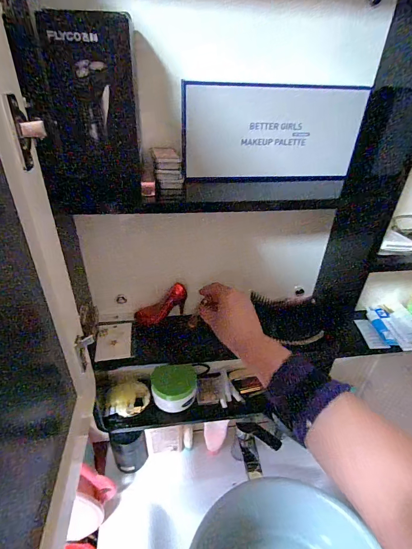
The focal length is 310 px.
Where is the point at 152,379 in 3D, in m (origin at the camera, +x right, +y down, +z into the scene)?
(-0.109, 0.216, 0.634)

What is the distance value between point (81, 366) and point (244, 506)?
558mm

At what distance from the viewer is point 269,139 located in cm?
41.1

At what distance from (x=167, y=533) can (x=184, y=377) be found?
43.2 cm

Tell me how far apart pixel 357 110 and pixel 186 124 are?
22.8 centimetres

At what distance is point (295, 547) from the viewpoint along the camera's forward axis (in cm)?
68.4

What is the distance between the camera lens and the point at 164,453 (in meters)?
0.82

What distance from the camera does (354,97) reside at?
1.302 ft

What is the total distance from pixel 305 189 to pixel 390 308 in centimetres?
36.8

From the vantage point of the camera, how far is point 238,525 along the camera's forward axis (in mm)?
689

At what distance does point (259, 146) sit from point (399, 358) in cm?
57.1

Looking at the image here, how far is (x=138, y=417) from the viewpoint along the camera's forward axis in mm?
625

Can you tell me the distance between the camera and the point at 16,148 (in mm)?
267

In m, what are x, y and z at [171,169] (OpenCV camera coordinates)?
(-0.042, -0.130, 0.379)

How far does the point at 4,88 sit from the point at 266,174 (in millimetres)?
306

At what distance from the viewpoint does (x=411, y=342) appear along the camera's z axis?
1.902 ft

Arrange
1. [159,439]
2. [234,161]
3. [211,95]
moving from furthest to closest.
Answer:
[159,439] → [234,161] → [211,95]

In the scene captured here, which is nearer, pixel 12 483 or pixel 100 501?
pixel 12 483

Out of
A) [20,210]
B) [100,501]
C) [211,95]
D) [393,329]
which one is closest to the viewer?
[20,210]

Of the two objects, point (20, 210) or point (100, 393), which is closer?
point (20, 210)

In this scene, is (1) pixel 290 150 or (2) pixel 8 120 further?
(1) pixel 290 150

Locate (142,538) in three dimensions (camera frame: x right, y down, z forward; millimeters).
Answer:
(-148, 618, 720)

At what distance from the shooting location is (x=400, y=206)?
0.67m
